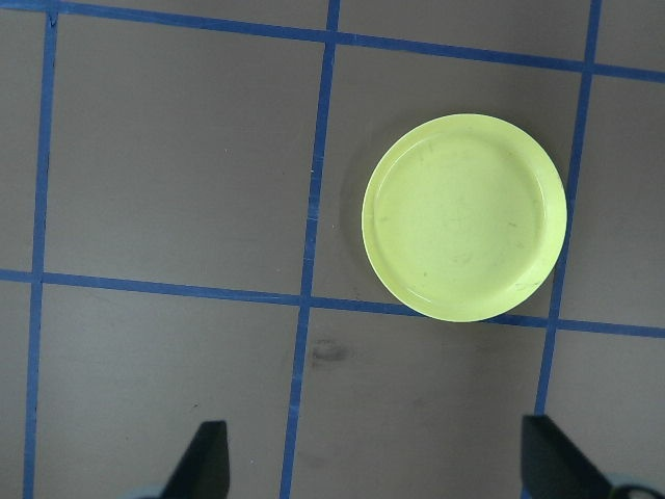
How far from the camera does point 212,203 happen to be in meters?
0.44

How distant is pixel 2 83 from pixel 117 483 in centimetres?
38.4

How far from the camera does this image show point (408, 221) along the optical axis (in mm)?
443

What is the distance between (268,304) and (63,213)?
0.20m

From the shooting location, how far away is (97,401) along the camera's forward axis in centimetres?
45.3

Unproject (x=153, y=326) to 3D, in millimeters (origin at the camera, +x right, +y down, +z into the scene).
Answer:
(-171, 73, 448)

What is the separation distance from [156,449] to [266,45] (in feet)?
1.28

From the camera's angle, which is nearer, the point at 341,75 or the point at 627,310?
the point at 341,75

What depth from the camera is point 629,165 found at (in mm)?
450

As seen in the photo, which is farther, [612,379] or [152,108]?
[612,379]

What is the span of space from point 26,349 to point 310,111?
1.125ft

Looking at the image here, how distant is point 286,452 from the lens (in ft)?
1.53

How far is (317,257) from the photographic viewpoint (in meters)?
0.45

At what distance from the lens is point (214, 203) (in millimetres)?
438

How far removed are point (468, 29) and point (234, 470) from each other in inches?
18.40

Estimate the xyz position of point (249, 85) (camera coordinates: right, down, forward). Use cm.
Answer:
(-7.7, -14.6, 42.9)

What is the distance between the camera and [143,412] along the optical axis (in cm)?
45.6

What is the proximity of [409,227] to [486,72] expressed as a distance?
15.6cm

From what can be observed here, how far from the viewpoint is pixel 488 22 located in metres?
0.43

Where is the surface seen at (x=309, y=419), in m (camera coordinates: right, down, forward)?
(-0.027, 0.164, 0.464)
